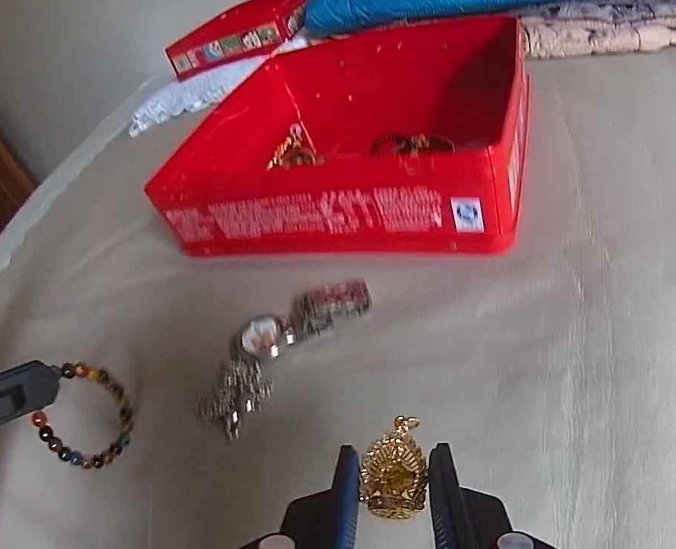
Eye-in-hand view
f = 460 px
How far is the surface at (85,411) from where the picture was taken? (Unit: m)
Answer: 0.280
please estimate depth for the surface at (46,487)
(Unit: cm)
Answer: 24.8
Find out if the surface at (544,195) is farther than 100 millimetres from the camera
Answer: yes
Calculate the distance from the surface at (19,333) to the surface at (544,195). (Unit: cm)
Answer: 49.2
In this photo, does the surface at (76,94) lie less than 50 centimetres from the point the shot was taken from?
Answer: no
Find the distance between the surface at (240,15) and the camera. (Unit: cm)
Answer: 81.9
